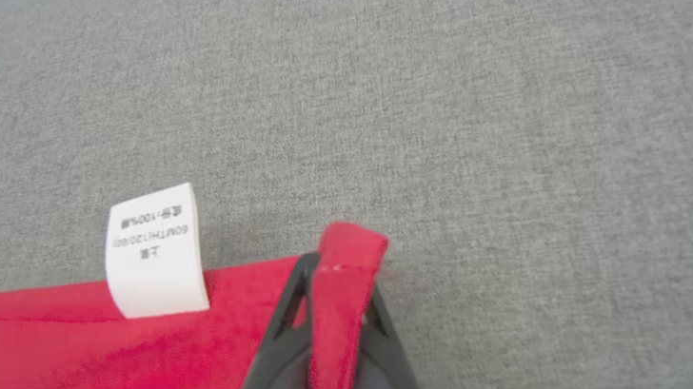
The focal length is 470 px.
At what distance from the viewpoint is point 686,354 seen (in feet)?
0.36

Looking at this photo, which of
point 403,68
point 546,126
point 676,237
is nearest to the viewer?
point 676,237

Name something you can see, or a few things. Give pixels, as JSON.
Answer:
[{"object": "label", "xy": [157, 252]}]

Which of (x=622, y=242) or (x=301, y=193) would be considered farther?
(x=301, y=193)

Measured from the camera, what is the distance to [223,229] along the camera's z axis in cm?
15.1

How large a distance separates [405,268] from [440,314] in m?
0.01

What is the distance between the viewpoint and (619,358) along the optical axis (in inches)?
4.45

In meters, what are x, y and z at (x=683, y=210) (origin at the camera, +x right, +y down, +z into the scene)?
(0.086, 0.004, 0.123)

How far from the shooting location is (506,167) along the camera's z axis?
13.8cm

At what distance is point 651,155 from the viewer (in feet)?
0.43

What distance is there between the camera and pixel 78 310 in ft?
0.44

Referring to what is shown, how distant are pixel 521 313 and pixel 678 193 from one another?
52mm

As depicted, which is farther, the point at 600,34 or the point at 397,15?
the point at 397,15

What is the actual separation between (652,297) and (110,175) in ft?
0.58

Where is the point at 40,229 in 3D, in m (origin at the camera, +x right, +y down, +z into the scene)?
(-0.116, 0.013, 0.171)

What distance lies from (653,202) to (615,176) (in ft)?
0.04

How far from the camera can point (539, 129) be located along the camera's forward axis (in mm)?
142

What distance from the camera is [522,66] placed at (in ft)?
0.50
